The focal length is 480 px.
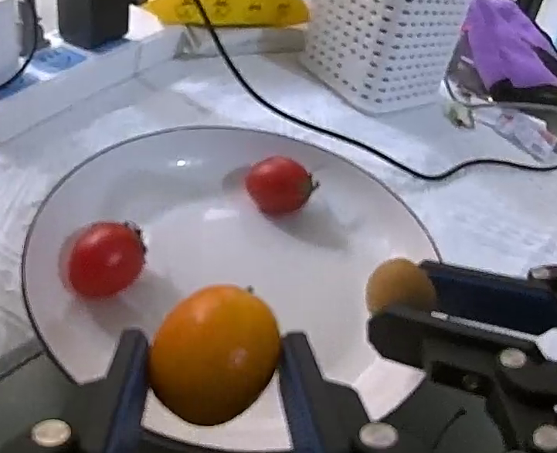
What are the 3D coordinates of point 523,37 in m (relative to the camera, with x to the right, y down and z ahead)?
(0.300, -0.222, 0.483)

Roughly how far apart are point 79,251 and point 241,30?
0.876 ft

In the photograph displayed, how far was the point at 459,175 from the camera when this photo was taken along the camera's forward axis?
0.319m

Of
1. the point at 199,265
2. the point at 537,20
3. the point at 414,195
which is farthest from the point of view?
the point at 537,20

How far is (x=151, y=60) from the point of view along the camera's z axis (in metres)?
0.337

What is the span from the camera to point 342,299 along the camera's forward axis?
0.212 m

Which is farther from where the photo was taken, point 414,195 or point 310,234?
point 414,195

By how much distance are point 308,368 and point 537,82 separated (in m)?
0.448

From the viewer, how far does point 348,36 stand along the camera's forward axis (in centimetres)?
33.1

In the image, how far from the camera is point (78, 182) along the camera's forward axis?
0.654ft

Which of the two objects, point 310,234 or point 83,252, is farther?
point 310,234

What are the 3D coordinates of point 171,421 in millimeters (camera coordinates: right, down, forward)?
(-31, 60, 134)

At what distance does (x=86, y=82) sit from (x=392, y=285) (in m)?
0.246

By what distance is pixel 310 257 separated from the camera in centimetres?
22.7

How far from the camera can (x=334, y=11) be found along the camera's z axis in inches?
13.06

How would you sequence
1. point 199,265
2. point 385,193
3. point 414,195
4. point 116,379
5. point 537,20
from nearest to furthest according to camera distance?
point 116,379 → point 199,265 → point 385,193 → point 414,195 → point 537,20

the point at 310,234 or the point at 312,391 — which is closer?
the point at 312,391

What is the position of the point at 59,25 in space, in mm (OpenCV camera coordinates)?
(-153, -146, 293)

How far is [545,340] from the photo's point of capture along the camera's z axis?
0.228 meters

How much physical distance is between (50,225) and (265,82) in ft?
0.726

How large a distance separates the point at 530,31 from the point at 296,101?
1.234ft

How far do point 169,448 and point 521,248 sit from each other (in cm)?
24.0

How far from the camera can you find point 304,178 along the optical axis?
0.770ft
